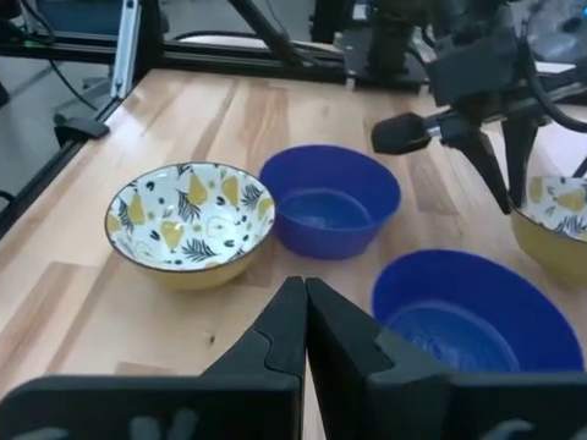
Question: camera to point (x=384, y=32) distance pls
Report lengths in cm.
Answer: 57.4 cm

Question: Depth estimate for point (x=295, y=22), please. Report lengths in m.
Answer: 1.096 m

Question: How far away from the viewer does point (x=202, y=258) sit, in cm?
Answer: 31.2 cm

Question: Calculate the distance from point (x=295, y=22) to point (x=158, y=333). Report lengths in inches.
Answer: 41.0 in

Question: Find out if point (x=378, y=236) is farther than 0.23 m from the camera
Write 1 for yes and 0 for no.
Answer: 1

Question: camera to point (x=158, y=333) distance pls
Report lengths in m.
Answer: 0.267 m

